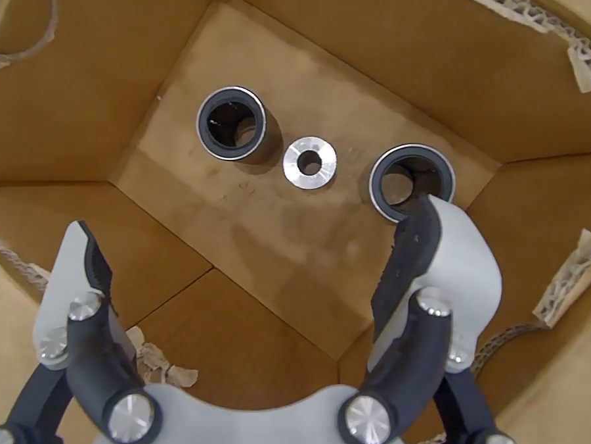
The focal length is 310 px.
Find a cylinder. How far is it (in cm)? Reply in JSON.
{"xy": [398, 175], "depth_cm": 25.9}
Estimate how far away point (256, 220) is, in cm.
28.8
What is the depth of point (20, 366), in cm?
16.1
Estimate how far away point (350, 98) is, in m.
0.262
